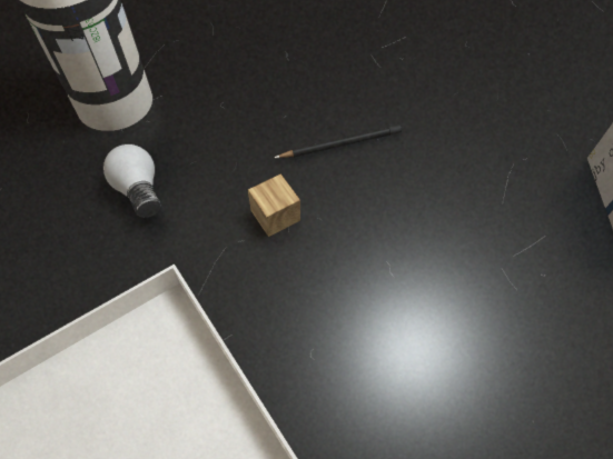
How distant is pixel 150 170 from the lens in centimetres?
51.4

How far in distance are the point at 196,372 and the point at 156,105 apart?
0.327 meters

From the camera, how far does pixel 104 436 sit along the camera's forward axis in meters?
0.406

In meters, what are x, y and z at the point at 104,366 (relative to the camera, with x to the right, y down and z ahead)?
(-0.173, 0.117, 0.436)

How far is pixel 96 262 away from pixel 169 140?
163 mm

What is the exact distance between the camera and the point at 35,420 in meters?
0.411

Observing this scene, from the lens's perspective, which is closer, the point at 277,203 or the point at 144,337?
the point at 144,337

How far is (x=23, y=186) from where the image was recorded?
540 millimetres

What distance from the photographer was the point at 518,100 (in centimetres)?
60.7

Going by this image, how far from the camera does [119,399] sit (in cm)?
42.1

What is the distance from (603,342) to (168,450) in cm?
37.7

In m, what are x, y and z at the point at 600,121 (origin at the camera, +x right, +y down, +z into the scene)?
(0.328, -0.120, 0.590)

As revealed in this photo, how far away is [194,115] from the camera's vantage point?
595 mm

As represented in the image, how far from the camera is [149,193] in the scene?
1.619 feet

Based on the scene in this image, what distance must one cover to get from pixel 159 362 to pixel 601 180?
465 mm

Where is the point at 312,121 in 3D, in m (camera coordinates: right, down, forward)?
(0.006, -0.122, 0.589)

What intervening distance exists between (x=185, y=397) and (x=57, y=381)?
0.111m

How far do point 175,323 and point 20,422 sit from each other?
0.144 meters

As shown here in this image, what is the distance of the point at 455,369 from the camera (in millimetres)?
440
